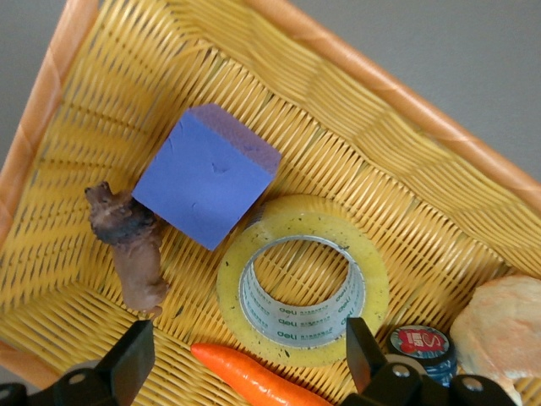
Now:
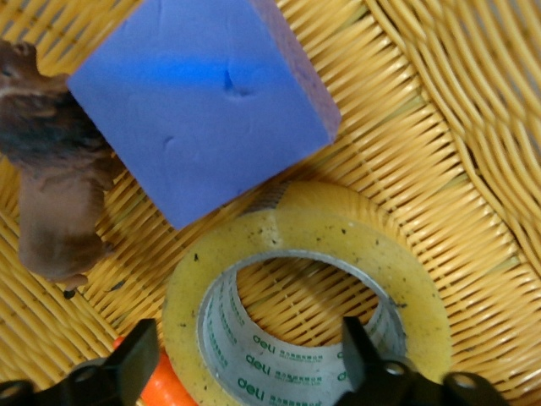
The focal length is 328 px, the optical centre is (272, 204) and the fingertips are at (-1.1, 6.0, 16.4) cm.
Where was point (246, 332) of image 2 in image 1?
[273, 307]
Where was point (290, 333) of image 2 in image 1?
[303, 300]
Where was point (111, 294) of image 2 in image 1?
[177, 319]
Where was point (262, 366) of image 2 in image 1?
[290, 323]
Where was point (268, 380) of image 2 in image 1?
[297, 328]
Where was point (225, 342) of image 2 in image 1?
[262, 314]
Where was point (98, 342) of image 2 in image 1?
[180, 355]
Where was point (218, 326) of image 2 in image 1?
[254, 305]
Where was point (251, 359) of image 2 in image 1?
[282, 320]
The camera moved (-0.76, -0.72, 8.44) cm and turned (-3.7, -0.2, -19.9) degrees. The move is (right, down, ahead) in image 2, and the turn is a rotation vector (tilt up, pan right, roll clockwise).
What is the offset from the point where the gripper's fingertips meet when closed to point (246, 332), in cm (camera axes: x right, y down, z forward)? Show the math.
Match in image 1: (273, 307)
Lens distortion: small
Without the rotation = (273, 307) rotated by (3.7, 0.2, 19.9) degrees = (243, 279)
Disparity in y = 279 − 332 = -53 px
Pixels from centre = 279 − 204 = 75 px
Depth = (focal length × move down − pixels from centre × move ahead) / disparity = (328 × (-0.72) − 75 × 8.44) / (-53) = (-236.16 − 633) / (-53) = -869.16 / (-53) = 16.4 cm
Right of the camera = (x − centre x) × depth / focal length = (246 − 272) × 16.4 / 328 = -1.3 cm
Down from the camera = (y − centre y) × depth / focal length = (332 − 204) × 16.4 / 328 = 6.4 cm
From the fingertips = (right, down, depth) − fingertips = (-1.3, 6.4, 16.4) − (-1.1, 6.0, 16.4) = (-0.2, 0.4, 0.0) cm
Between the fingers? yes
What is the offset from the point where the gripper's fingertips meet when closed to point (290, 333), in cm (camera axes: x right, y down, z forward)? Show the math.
Match in image 1: (303, 300)
Lens distortion: small
Without the rotation = (303, 300) rotated by (3.7, 0.2, 19.9) degrees = (273, 283)
Disparity in y = 283 − 333 = -50 px
Pixels from centre = 283 − 204 = 79 px
Depth = (focal length × move down − pixels from centre × move ahead) / disparity = (328 × (-0.72) − 79 × 8.44) / (-50) = (-236.16 − 666.76) / (-50) = -902.92 / (-50) = 18.1 cm
Right of the camera = (x − centre x) × depth / focal length = (290 − 272) × 18.1 / 328 = 1.0 cm
Down from the camera = (y − centre y) × depth / focal length = (333 − 204) × 18.1 / 328 = 7.1 cm
From the fingertips = (right, down, depth) − fingertips = (1.0, 7.1, 18.1) − (-1.1, 6.0, 16.4) = (2.1, 1.1, 1.7) cm
Between the fingers? no
